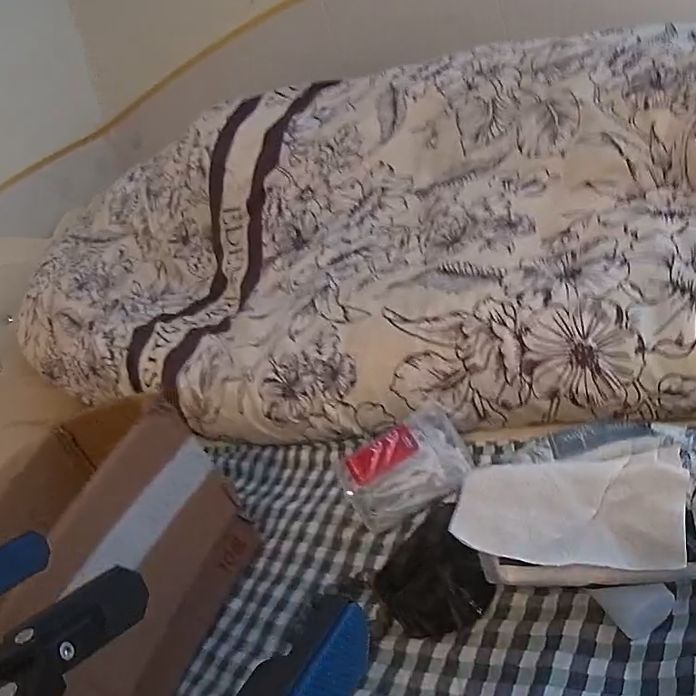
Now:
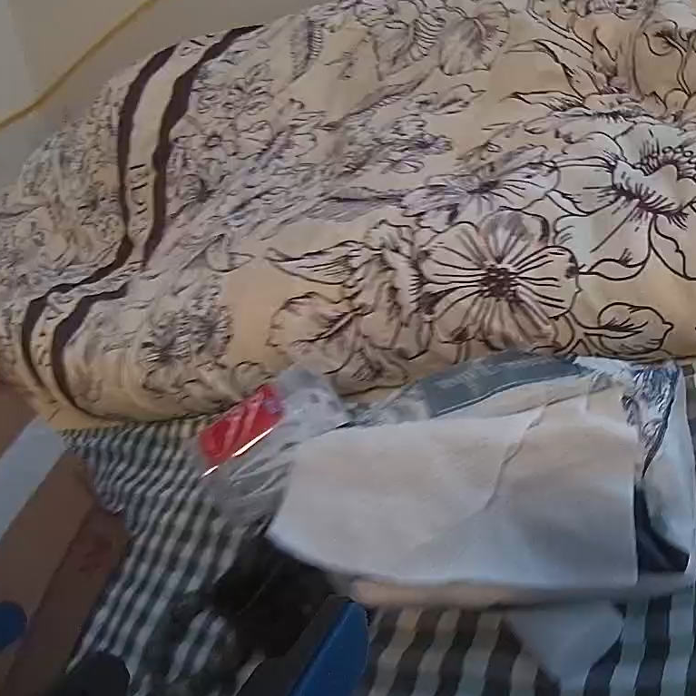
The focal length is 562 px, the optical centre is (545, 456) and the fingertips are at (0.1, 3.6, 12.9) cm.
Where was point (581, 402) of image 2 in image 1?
[654, 453]
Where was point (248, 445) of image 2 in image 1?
[389, 470]
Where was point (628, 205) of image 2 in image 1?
[682, 298]
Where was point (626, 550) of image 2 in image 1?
[680, 546]
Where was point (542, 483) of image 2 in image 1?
[628, 503]
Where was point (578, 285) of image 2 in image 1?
[644, 360]
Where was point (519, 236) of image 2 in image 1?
[599, 319]
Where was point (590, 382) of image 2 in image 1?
[660, 441]
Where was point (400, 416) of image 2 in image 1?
[535, 457]
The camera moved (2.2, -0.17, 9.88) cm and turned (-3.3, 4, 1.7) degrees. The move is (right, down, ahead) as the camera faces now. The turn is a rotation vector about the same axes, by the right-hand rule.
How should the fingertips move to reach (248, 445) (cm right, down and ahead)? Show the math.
Same point in image 1: (389, 470)
Lens distortion: too large to triangulate
Depth by eye ≈ 25.8 cm
Right of the camera ≈ -15.2 cm
Down from the camera ≈ -0.6 cm
From the fingertips = (right, down, depth) - fingertips = (-15.2, -0.6, 25.8) - (0.1, 3.6, 12.9) = (-15.3, -4.2, 12.9) cm
Between the fingers? no
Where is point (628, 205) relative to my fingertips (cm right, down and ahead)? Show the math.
Same point in image 1: (682, 298)
Lens distortion: too large to triangulate
Depth by eye ≈ 27.4 cm
Right of the camera ≈ 4.4 cm
Down from the camera ≈ -13.3 cm
From the fingertips = (right, down, depth) - fingertips = (4.4, -13.3, 27.4) - (0.1, 3.6, 12.9) = (4.3, -16.9, 14.5) cm
Between the fingers? no
